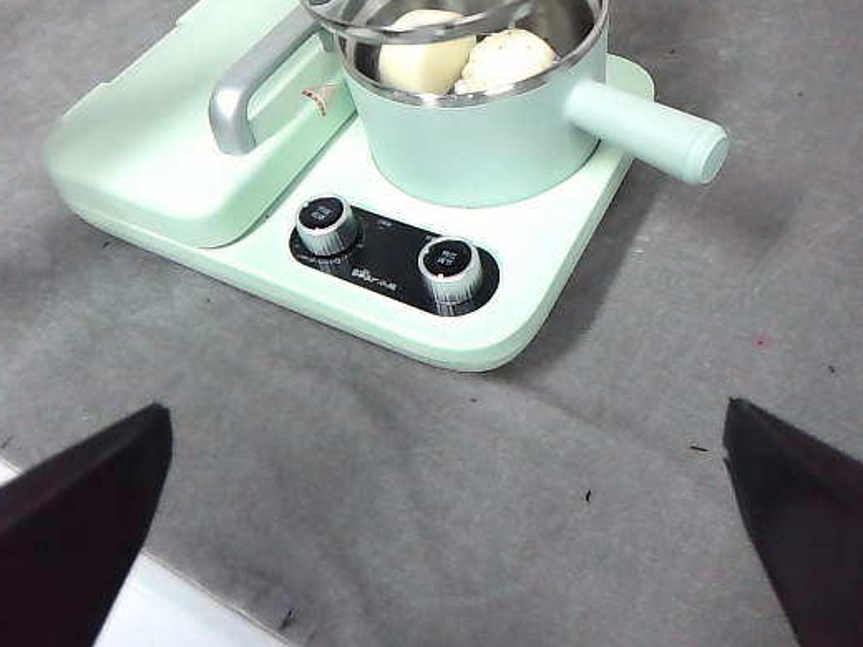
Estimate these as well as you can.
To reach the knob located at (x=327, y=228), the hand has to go left.
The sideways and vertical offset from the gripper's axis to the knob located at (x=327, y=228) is 68 mm left and 72 mm down.
